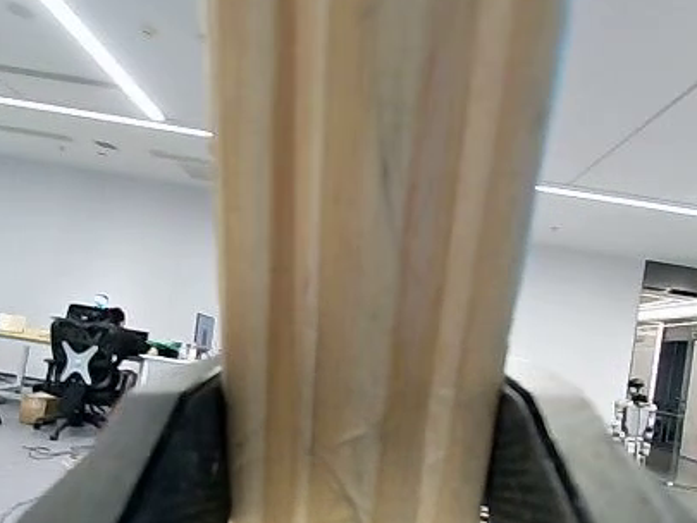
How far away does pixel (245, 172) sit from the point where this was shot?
Approx. 0.072 m

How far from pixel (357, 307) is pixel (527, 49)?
Approx. 0.039 m

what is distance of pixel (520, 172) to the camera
Approx. 0.071 m

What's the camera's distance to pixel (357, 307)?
Approx. 0.072 m

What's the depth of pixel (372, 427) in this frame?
Approx. 0.076 m

